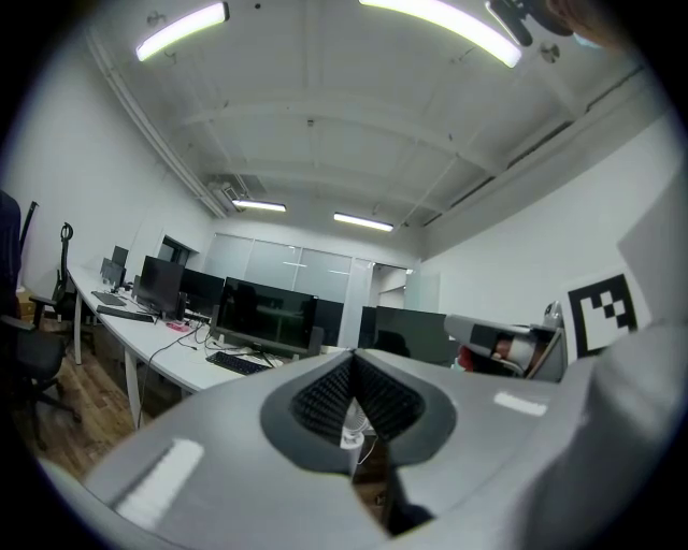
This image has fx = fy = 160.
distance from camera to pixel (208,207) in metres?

3.14

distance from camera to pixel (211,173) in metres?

2.67

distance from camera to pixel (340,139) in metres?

2.09

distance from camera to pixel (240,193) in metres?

3.27

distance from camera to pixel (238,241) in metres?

3.42

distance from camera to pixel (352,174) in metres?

2.82

